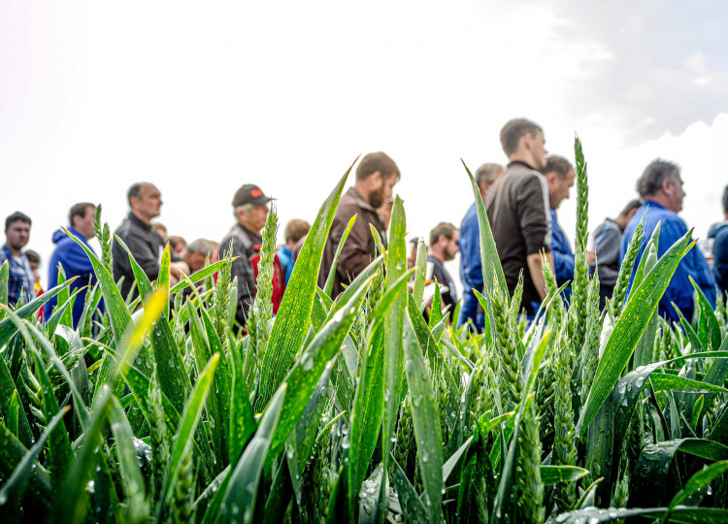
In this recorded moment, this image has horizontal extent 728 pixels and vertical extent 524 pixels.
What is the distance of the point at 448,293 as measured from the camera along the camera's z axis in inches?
201

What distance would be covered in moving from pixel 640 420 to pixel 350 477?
0.39 m

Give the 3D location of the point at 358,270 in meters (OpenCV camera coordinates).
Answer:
(-0.04, 0.06, 3.20)

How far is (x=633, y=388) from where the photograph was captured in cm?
54

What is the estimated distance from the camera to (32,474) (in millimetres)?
405

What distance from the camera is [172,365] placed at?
0.52 metres

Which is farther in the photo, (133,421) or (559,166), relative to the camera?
(559,166)

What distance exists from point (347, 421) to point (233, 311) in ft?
1.14

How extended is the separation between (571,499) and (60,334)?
3.01 feet

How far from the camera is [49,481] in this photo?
415mm

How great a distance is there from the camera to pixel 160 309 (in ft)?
1.12

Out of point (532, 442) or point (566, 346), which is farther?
point (566, 346)

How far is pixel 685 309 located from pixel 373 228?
3.00m

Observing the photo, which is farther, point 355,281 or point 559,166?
point 559,166

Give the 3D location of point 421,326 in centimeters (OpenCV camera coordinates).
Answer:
(7, 8, 62)

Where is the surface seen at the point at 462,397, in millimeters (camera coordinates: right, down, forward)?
(123, 169, 594)

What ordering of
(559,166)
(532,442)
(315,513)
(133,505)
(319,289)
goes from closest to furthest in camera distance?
(133,505), (532,442), (315,513), (319,289), (559,166)

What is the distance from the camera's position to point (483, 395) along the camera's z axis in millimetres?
526

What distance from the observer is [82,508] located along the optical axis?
0.31m

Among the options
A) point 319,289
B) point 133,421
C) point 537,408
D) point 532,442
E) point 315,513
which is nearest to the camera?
point 532,442

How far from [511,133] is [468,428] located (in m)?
2.99

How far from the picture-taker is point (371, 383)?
482 millimetres

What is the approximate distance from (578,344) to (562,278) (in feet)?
9.30
